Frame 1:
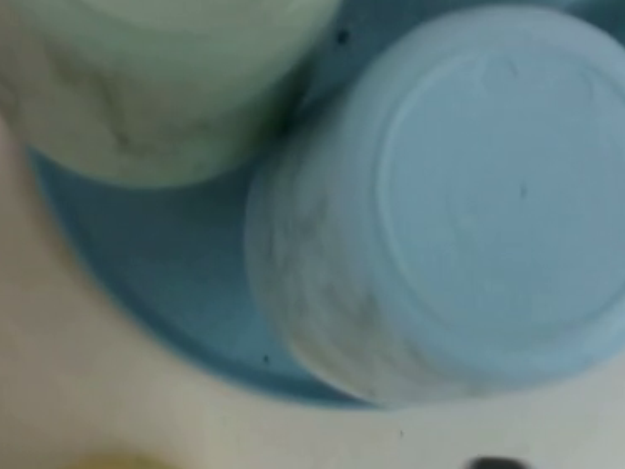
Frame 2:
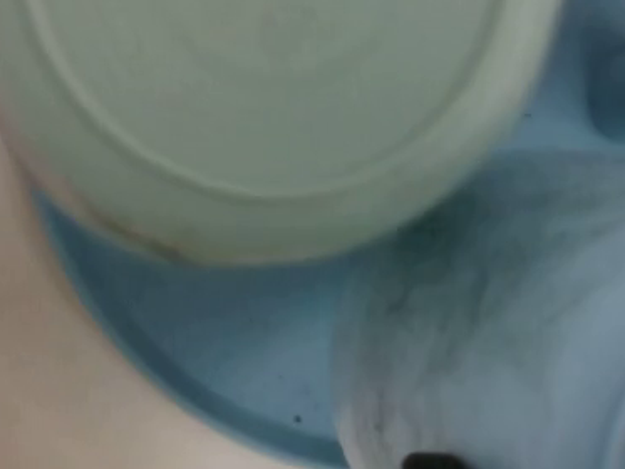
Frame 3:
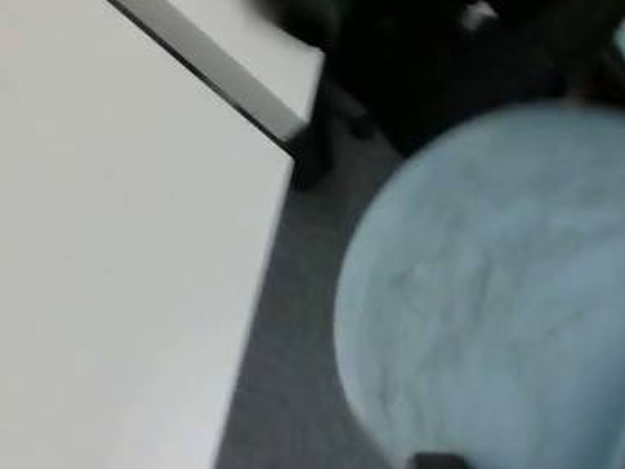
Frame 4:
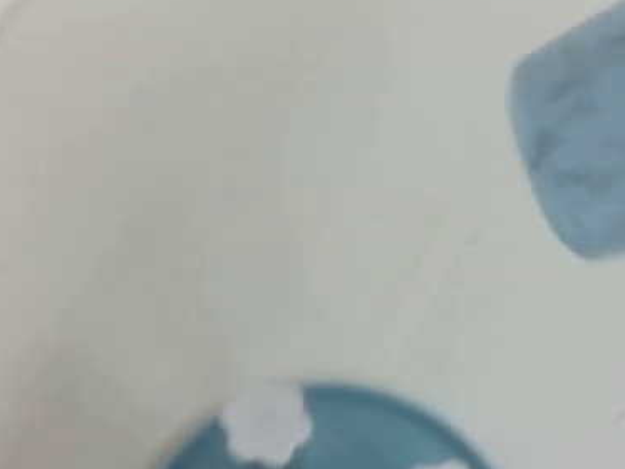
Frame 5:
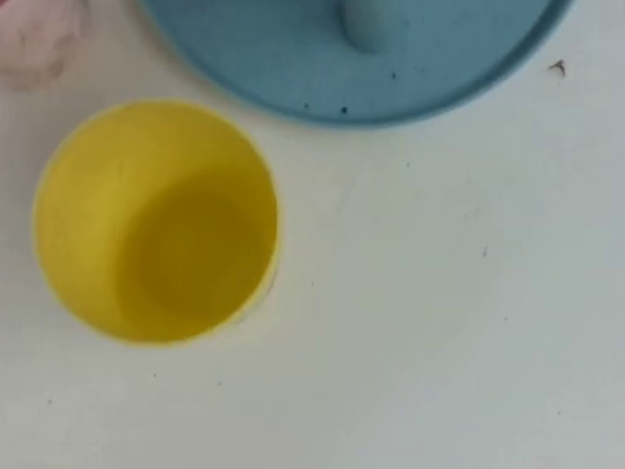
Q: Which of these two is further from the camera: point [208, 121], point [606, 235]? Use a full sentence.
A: From the camera's viewpoint, the farther of point [208, 121] and point [606, 235] is point [606, 235].
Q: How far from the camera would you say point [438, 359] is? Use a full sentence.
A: Point [438, 359] lies at roughly 38.6 centimeters from the camera.
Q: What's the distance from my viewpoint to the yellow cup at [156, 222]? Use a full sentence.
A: Measured from the camera, the yellow cup at [156, 222] is 38.8 centimeters away.
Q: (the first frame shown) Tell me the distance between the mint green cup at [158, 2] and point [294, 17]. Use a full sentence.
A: The mint green cup at [158, 2] and point [294, 17] are 2.2 centimeters apart.
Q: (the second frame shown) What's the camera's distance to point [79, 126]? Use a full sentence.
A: The camera's distance to point [79, 126] comes out to 10.9 centimeters.
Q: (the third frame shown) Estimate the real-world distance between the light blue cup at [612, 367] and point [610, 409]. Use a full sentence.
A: The actual distance between the light blue cup at [612, 367] and point [610, 409] is close to 0.4 centimeters.
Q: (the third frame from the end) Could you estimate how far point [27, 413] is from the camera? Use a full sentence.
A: Looking through the camera, point [27, 413] is about 60.4 centimeters away.
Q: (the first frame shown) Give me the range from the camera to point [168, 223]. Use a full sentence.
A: The range from the camera to point [168, 223] is 29.2 centimeters.
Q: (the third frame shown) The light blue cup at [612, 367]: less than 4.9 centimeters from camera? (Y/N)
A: N
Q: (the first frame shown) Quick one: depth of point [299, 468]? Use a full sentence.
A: From where the picture was taken, point [299, 468] is about 29.9 centimeters away.
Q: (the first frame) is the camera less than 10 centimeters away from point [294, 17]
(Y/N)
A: N
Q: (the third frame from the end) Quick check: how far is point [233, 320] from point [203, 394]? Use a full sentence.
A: Point [233, 320] and point [203, 394] are 8.5 centimeters apart.
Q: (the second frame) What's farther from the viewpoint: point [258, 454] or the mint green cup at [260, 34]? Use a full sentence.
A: Ranking point [258, 454] and the mint green cup at [260, 34] by depth, the farther comes out as point [258, 454].
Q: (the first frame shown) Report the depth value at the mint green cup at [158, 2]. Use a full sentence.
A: The mint green cup at [158, 2] sits 15.6 centimeters from the camera.
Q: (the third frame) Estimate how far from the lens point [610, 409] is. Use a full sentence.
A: The estimated depth of point [610, 409] from the camera is 10.0 centimeters.
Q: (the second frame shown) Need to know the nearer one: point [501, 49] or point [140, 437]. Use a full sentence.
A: Of point [501, 49] and point [140, 437], nearest the camera position is point [501, 49].
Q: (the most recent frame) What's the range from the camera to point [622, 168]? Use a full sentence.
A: The camera sees point [622, 168] at a depth of 39.3 centimeters.
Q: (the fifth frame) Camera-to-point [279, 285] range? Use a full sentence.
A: In camera coordinates, point [279, 285] has a depth of 39.6 centimeters.
